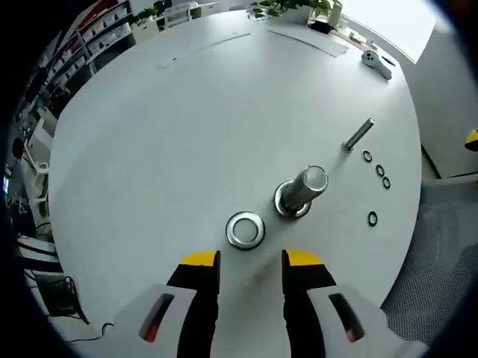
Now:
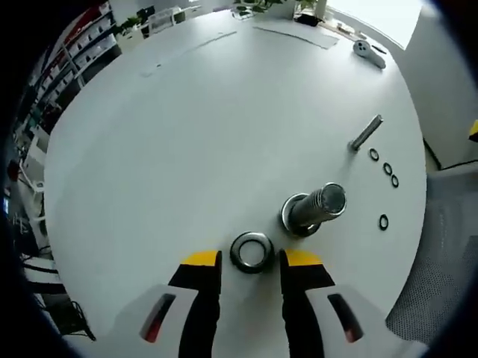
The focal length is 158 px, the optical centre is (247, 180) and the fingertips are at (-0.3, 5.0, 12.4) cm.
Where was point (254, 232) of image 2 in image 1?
[247, 212]
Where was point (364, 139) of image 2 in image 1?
[356, 140]
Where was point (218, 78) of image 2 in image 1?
[228, 77]
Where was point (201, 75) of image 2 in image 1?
[212, 72]
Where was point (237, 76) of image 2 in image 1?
[247, 76]
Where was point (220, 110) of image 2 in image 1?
[228, 105]
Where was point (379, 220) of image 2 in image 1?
[368, 216]
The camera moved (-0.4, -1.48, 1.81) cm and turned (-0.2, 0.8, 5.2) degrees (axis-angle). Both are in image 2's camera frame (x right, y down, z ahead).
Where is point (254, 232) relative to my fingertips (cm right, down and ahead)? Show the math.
Match in image 1: (247, 212)
Lens distortion: small
Without the rotation = (247, 212) rotated by (0.2, -0.8, -5.2) degrees = (248, 211)
Parallax in y = 211 − 232 = -21 px
Pixels from centre = 211 − 180 = 31 px
Depth = (focal length × move down − pixels from centre × move ahead) ÷ parallax = (158 × (-1.48) − 31 × 1.81) ÷ (-21) = (-233.84 − 56.11) ÷ (-21) = -289.95 ÷ (-21) = 13.8 cm
Right of the camera ≈ 0.6 cm
Down from the camera ≈ 4.7 cm
From the fingertips = (right, down, depth) − fingertips = (0.6, 4.7, 13.8) − (-0.3, 5.0, 12.4) = (0.9, -0.3, 1.4) cm
Would the fingertips close on that exact spot? maybe
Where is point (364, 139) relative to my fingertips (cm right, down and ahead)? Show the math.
Match in image 1: (356, 140)
Lens distortion: too large to triangulate
Depth by eye ≈ 13.8 cm
Right of the camera ≈ 13.2 cm
Down from the camera ≈ -4.6 cm
From the fingertips = (right, down, depth) − fingertips = (13.2, -4.6, 13.8) − (-0.3, 5.0, 12.4) = (13.5, -9.6, 1.4) cm
Would the fingertips close on that exact spot? no
